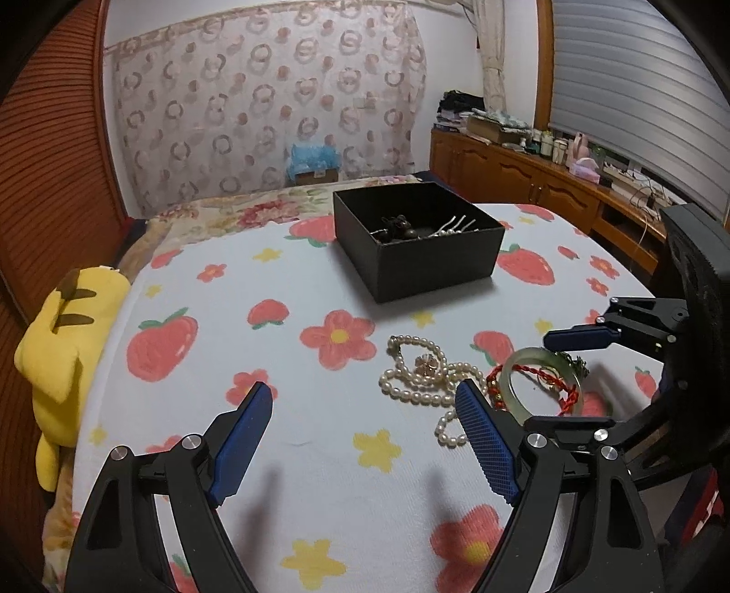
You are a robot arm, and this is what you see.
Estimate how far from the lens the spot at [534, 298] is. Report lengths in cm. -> About 24.2 centimetres
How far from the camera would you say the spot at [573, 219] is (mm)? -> About 1047 millimetres
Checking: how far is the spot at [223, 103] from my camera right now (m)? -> About 1.341 metres
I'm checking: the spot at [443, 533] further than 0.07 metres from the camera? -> Yes
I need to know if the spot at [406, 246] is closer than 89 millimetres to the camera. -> No
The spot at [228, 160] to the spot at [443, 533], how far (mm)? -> About 2186 millimetres
